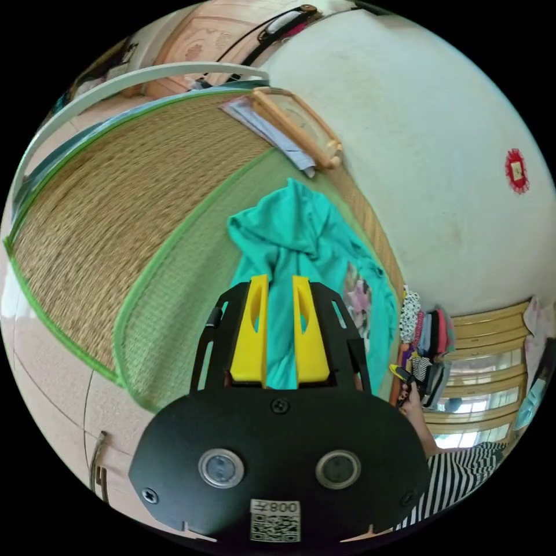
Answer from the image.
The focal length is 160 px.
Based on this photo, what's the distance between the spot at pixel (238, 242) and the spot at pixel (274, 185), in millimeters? The distance is about 224 mm.
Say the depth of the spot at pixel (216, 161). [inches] Its depth is about 11.7 in.
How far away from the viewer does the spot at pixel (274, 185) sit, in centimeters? Close to 40.0 cm.
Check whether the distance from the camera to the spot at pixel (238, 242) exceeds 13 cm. Yes
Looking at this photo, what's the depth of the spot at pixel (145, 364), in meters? I'd say 0.166 m.
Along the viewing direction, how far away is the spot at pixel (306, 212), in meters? Roughly 0.462 m.
